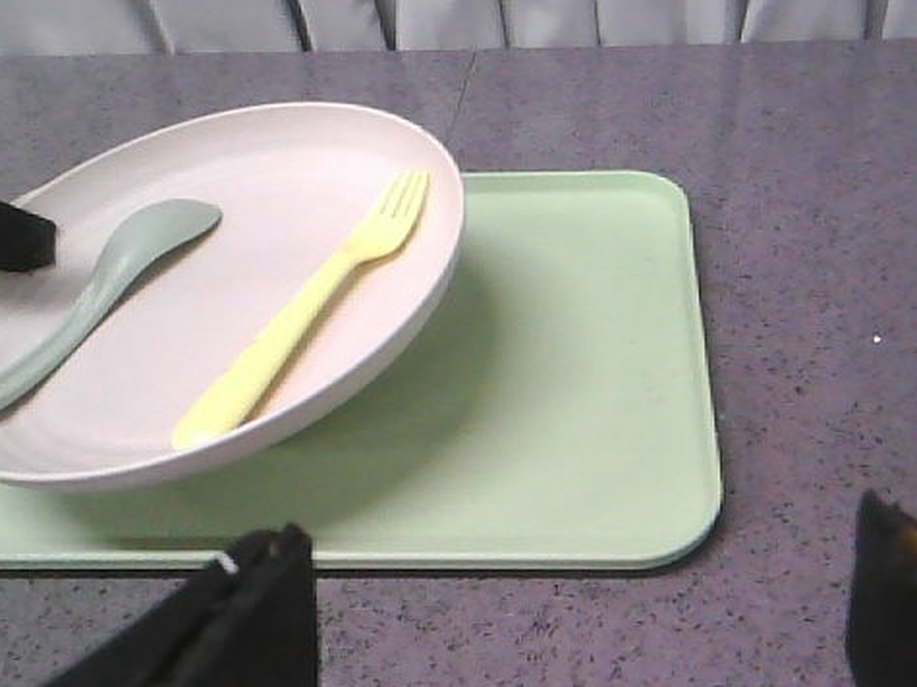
The lateral move that lines the hand up with the plate seen at (290,170) is 5.7 inches left.
Measured along the approach axis, the fingertips are short of the spoon by 14.4 inches.
Measured at the fingertips, my distance to the fork is 13.9 inches.
The camera is separated from the plate seen at (290,170) by 19.4 inches.
